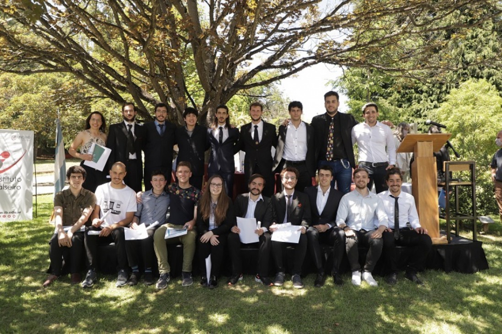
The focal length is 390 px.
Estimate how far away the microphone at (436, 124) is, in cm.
555.9
